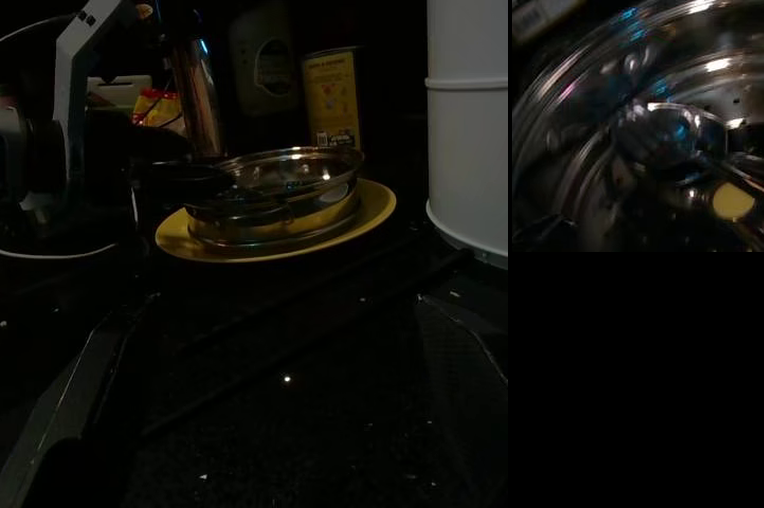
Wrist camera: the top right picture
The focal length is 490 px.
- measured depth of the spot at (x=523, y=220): 19 cm
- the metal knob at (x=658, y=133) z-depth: 22 cm
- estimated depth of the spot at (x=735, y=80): 23 cm
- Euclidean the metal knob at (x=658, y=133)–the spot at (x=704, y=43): 5 cm
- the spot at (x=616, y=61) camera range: 23 cm
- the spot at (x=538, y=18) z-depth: 35 cm
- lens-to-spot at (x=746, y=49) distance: 23 cm
